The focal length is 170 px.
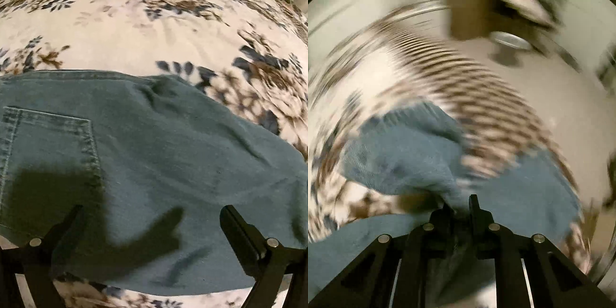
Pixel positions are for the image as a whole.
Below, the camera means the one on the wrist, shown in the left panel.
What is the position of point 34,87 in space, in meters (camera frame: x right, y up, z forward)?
(-0.141, 0.080, 0.156)

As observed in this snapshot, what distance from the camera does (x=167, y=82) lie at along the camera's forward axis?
174 mm

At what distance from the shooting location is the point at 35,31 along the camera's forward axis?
7.86 inches

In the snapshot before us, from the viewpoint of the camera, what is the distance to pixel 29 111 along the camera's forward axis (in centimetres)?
15.2

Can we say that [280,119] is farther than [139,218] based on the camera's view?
Yes

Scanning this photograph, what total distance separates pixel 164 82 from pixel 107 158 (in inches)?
3.93

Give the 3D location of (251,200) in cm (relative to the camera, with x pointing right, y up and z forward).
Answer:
(11.0, -5.2, 16.8)

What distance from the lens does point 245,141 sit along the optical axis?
0.172m

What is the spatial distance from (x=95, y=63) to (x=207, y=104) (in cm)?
14.9

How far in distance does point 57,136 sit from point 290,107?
0.361 metres

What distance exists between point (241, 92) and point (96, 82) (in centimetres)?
19.1

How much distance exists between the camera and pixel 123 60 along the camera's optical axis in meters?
0.197

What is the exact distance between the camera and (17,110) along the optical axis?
14.9cm

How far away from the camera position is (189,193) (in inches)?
6.36

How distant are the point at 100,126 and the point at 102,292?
19.2 centimetres

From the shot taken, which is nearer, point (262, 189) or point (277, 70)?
point (262, 189)

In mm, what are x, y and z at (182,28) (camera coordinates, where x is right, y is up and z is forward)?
(48, 213, 233)

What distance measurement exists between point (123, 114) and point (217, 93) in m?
0.125

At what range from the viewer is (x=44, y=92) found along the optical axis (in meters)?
0.157

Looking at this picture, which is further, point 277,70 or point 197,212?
point 277,70

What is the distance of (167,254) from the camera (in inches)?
5.84
